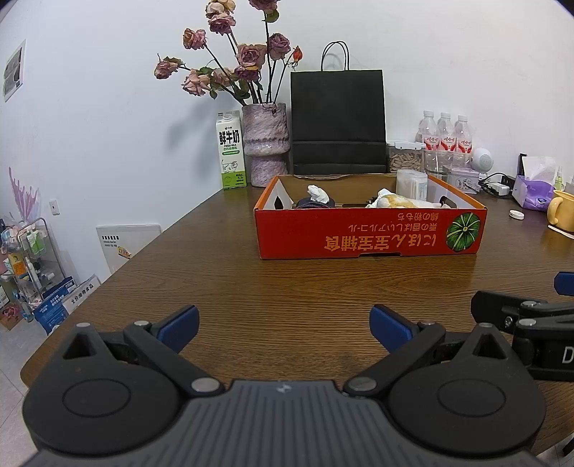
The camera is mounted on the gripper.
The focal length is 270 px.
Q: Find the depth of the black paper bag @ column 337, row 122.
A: approx. 66.9cm
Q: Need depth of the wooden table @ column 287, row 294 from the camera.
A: approx. 29.7cm
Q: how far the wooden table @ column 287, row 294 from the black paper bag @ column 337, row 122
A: approx. 55.0cm
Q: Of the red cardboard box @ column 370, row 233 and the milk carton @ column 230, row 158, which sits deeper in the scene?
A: the milk carton
